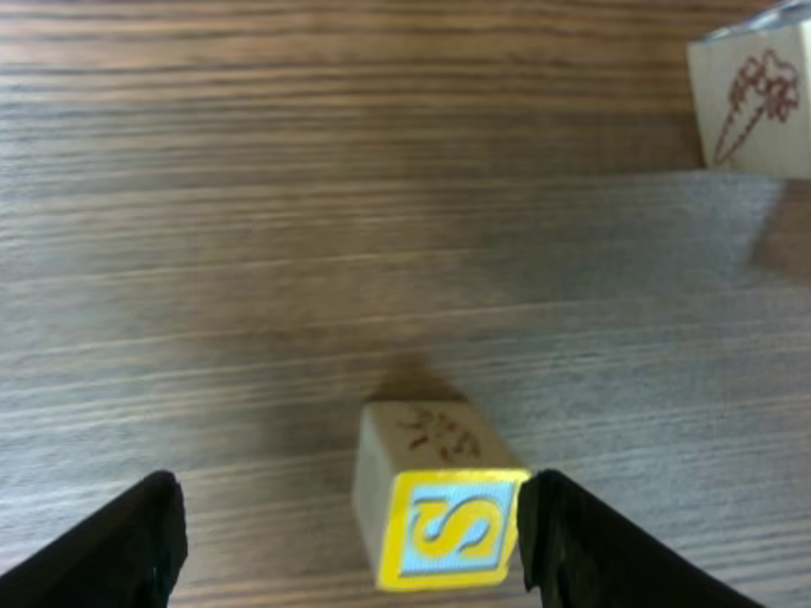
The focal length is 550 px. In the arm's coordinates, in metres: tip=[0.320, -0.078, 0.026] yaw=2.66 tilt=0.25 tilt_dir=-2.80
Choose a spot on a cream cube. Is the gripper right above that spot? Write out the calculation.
Cream cube: pixel (796, 70)
Going straight down, the gripper lands at: (331, 401)
Error right in the image ≈ 0.083 m
Error up in the image ≈ 0.074 m
Image right, in the arm's axes = (cos(yaw), sin(yaw)) = (cos(2.66), sin(2.66)) = (-0.886, 0.463)
Image up, in the arm's axes = (-sin(yaw), cos(yaw)) = (-0.463, -0.886)
Move = error right × image right + error up × image up = 0.083 × (-0.886, 0.463) + 0.074 × (-0.463, -0.886) = (-0.108, -0.027) m
Goal = tip + move = (0.320, -0.078) + (-0.108, -0.027) = (0.212, -0.105) m
Distance to move = √((-0.108)² + (-0.027)²) = 0.111 m
Lined up (within 0.02 m)? 0.111 ≥ 0.02, so no
